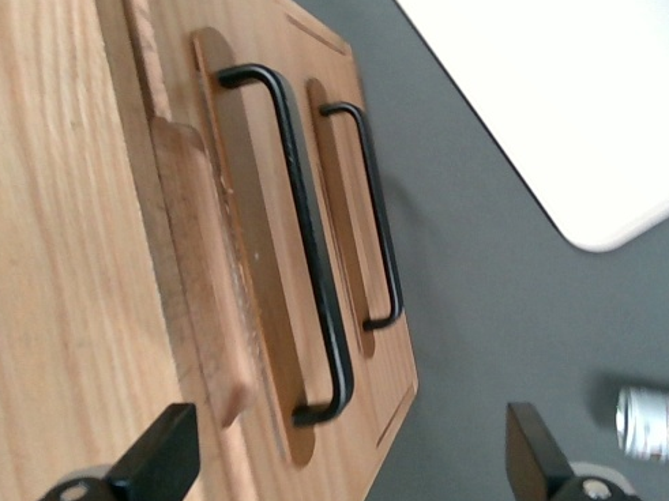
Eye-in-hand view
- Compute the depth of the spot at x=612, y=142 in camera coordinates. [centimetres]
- The depth is 43.4 centimetres.
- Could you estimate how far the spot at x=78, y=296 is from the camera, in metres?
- It's 0.208 metres away.
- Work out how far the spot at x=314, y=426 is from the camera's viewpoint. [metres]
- It's roughly 0.274 metres from the lens.
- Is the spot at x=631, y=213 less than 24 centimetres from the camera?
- no
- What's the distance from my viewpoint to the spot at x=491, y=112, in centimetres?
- 46.5 centimetres, roughly.
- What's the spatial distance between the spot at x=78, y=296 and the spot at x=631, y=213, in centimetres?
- My estimate is 42.7 centimetres.
